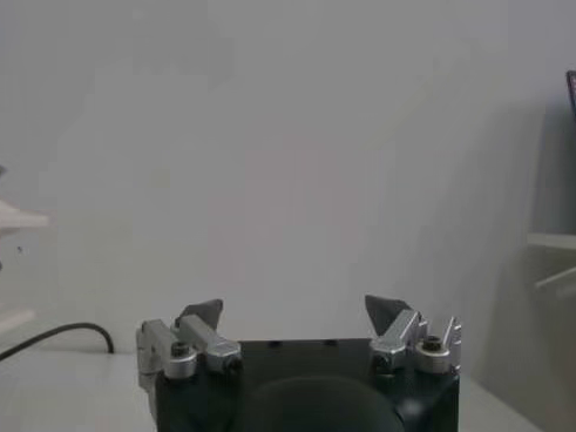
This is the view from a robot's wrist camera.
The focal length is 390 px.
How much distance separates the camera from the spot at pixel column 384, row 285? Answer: Around 58.1 cm.
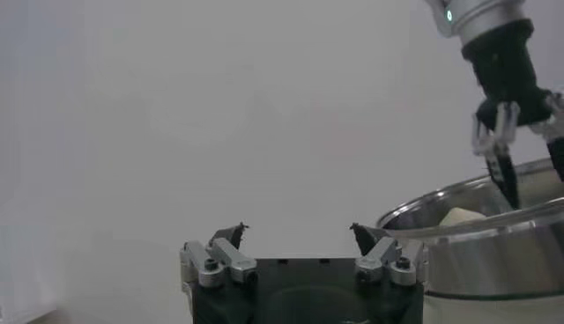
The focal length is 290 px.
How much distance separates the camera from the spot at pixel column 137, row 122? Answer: Around 57.2 cm.
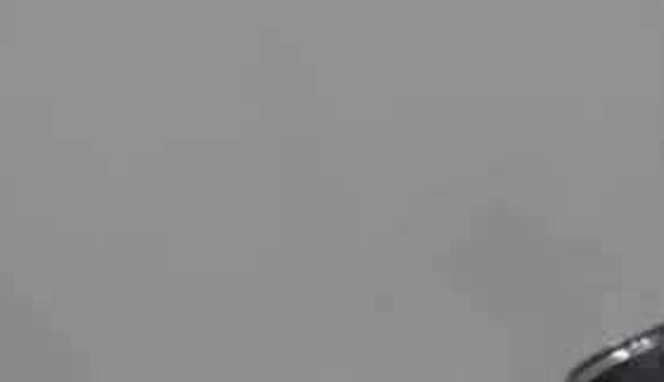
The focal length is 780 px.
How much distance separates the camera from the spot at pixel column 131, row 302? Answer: Around 56.8 cm.
